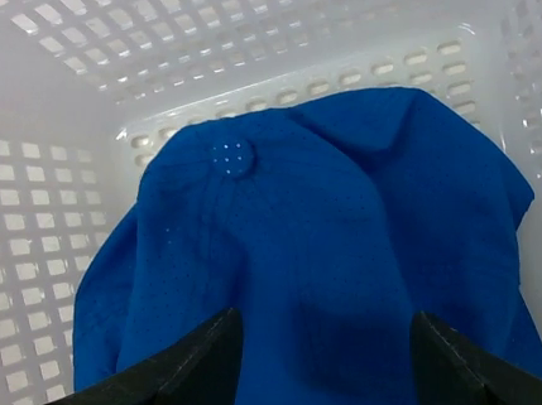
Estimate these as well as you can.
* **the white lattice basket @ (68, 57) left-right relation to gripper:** left
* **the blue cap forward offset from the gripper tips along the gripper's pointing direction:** 40 millimeters
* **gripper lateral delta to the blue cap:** right: 7 millimeters
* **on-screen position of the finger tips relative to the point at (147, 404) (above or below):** above
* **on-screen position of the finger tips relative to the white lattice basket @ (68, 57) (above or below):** below
